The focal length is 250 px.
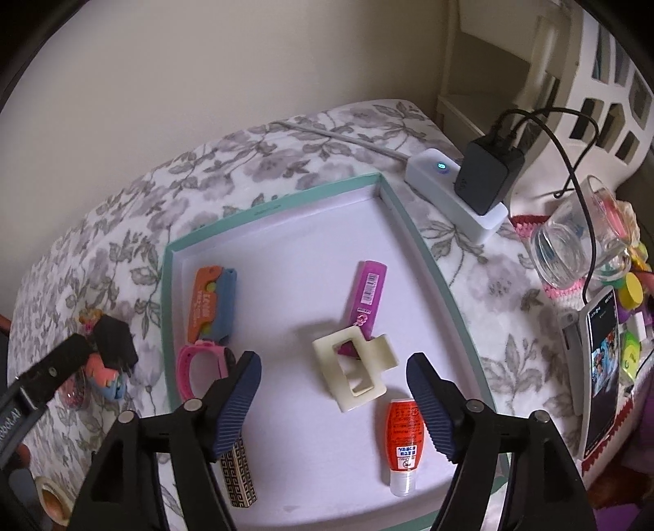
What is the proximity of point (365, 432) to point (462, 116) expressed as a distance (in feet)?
1.519

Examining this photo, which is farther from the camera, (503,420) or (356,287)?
(356,287)

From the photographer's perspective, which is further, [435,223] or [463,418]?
[435,223]

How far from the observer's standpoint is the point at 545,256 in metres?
0.204

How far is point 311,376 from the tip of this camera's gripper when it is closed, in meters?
0.063

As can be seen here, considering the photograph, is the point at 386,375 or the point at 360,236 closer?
the point at 386,375

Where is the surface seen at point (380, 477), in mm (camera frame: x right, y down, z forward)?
(36, 140, 145)

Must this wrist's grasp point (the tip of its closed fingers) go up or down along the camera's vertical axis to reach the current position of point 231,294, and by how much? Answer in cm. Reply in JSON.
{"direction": "up", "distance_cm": 3.1}

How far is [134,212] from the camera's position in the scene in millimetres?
290

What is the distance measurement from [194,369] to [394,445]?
0.173m

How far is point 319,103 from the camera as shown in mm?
340

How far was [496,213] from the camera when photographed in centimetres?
19.6

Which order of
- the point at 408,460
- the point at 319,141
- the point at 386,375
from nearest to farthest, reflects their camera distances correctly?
the point at 408,460 → the point at 386,375 → the point at 319,141

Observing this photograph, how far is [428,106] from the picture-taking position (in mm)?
374

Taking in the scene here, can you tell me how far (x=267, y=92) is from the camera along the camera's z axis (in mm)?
302

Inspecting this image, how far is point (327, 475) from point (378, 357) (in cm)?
10.1

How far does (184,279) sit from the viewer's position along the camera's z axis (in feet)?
0.746

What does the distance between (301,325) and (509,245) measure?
222mm

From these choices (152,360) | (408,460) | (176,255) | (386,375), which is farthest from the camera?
(176,255)

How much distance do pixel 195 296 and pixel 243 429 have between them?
0.117 m

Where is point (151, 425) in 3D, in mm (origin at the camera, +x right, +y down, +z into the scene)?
(-63, 48, 61)

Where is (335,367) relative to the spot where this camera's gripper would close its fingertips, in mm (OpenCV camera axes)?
(1, 14, 25)

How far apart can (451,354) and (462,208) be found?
0.133 m

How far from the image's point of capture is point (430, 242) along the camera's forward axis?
0.724 ft

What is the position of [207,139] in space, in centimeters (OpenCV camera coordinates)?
(-21.0, -25.0, 33.4)

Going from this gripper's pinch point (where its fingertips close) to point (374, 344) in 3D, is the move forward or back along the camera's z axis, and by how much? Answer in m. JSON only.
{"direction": "forward", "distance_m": 0.030}

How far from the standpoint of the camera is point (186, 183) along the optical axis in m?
0.295
